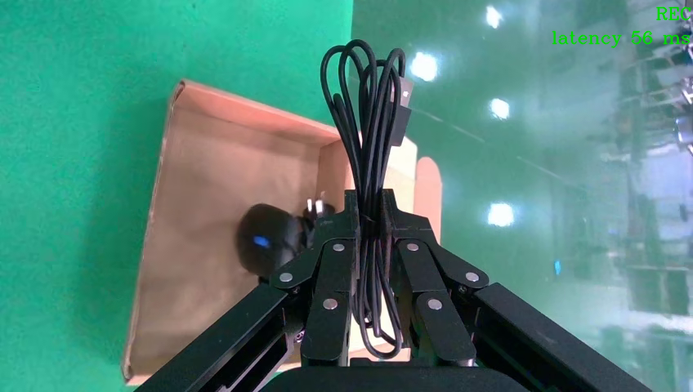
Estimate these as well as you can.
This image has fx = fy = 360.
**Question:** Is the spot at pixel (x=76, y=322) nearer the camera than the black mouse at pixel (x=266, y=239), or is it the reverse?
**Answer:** the spot at pixel (x=76, y=322)

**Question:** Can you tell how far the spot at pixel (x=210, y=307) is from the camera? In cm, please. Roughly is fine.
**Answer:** 30 centimetres

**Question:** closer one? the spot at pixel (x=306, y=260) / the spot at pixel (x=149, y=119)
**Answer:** the spot at pixel (x=306, y=260)

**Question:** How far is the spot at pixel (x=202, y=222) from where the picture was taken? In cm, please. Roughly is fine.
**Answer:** 31 centimetres

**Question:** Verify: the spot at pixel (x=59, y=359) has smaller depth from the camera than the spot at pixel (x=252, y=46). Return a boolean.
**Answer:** true

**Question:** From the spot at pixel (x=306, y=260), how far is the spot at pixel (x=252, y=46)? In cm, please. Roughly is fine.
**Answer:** 31 centimetres

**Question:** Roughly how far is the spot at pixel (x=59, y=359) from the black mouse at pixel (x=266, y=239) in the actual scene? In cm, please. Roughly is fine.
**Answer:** 17 centimetres

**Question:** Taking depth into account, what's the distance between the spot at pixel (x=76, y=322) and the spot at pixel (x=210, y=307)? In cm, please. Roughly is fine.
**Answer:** 9 centimetres

